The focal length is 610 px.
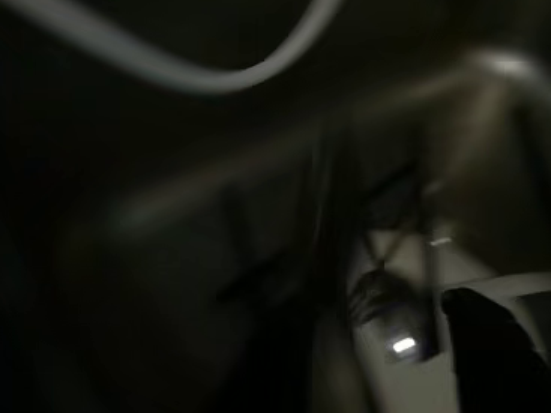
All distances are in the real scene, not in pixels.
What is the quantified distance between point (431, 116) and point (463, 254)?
140 millimetres

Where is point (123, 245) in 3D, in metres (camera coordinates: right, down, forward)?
(-0.096, 0.025, 0.400)

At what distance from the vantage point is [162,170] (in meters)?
0.418

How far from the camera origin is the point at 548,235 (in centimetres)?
45.4

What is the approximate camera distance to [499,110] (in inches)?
21.23

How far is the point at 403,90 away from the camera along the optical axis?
520 millimetres

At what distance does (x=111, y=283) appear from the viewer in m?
0.383

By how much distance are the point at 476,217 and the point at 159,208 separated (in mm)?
236

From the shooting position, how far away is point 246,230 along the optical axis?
43.0 cm

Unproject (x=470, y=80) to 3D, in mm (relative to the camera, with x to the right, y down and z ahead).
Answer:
(175, -113, 546)

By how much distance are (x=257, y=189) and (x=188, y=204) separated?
52mm

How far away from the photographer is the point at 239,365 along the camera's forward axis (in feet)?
0.290

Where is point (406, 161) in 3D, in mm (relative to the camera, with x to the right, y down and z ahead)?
(106, -36, 494)

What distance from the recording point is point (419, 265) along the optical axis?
0.426 meters

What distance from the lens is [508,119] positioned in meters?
0.535

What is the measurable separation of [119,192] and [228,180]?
80 mm
